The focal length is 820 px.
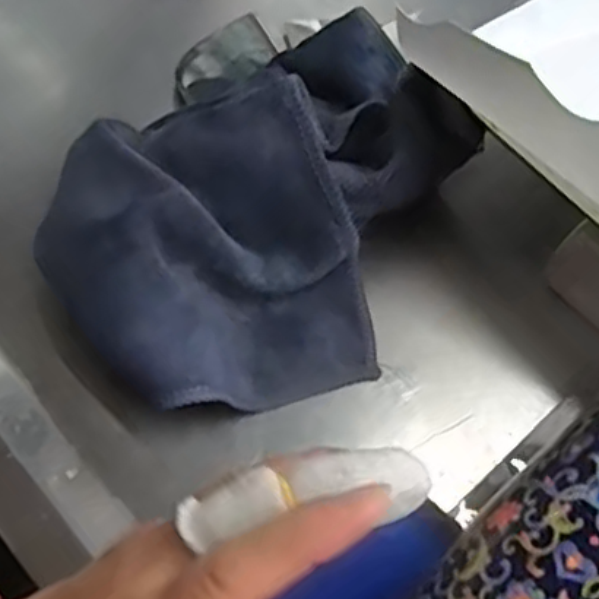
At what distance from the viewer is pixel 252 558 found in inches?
8.44

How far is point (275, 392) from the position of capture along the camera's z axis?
1.183 ft

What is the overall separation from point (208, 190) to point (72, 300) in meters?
0.075

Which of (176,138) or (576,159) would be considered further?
(176,138)

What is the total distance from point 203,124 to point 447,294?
0.138 metres

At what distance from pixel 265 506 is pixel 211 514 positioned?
0.018 m

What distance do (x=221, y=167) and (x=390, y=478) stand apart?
0.567 ft

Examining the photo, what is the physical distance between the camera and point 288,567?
0.695 feet

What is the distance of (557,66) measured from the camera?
38.0 centimetres

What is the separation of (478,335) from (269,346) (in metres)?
0.098

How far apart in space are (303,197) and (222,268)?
0.046 metres

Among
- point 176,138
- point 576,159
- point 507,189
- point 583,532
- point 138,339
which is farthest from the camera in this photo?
point 507,189

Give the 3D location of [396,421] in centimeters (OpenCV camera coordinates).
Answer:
(4.3, 5.3, 35.8)

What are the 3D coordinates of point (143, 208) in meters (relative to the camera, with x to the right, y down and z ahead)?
(-0.067, -0.039, 0.353)

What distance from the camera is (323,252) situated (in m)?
0.363

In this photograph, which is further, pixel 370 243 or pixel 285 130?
pixel 370 243

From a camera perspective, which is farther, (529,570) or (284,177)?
(284,177)

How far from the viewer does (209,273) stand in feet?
1.186

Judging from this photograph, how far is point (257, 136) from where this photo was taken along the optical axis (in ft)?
1.157

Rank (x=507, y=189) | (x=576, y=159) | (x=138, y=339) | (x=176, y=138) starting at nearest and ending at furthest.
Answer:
(x=576, y=159) < (x=138, y=339) < (x=176, y=138) < (x=507, y=189)

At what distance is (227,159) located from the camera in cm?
35.7

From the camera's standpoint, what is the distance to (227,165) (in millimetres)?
356

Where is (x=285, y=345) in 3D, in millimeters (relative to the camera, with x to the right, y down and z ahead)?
(-6, 21, 374)
